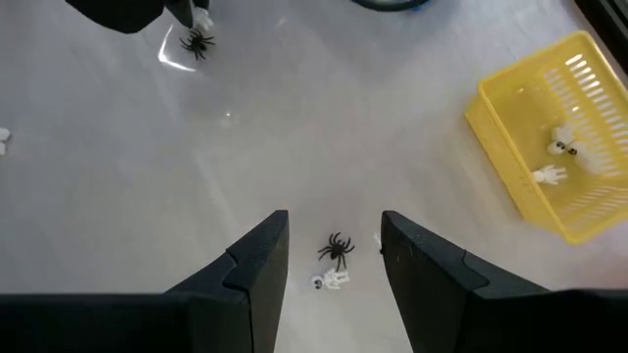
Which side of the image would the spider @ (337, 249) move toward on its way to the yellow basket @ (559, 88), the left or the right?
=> right
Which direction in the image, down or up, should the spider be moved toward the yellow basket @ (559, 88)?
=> up
